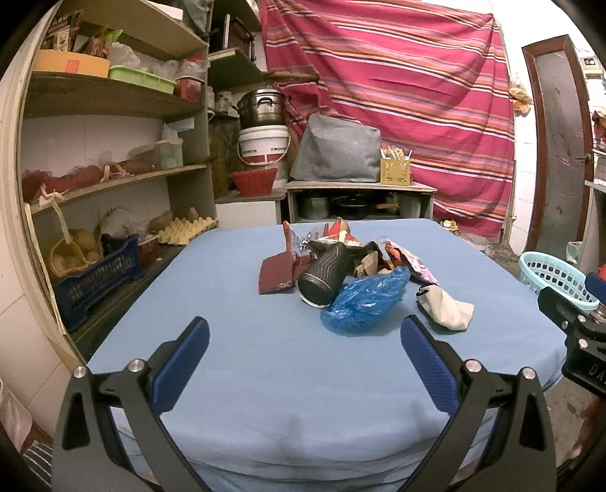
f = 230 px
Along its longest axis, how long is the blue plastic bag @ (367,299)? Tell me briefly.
Approximately 11.0 cm.

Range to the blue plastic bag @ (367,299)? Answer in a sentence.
It's roughly 24.8 cm from the lens.

